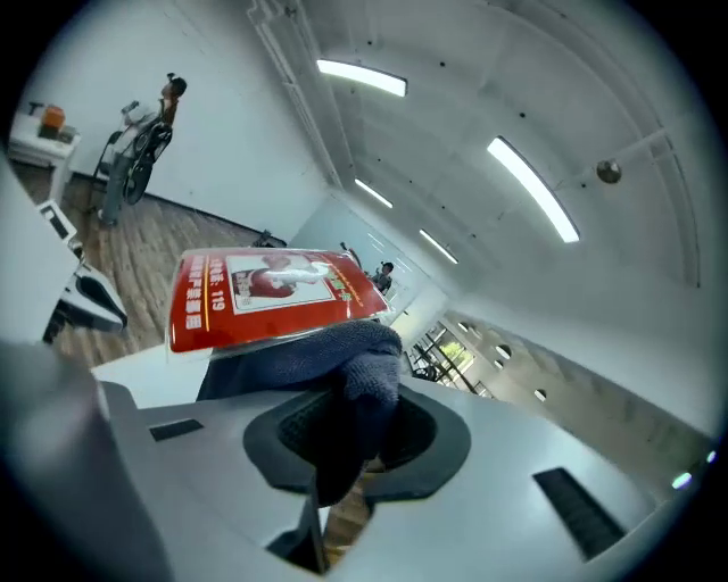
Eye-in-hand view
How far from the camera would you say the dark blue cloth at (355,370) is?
~0.08 metres
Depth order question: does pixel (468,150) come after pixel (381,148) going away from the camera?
no
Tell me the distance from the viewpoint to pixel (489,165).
~1.96 metres
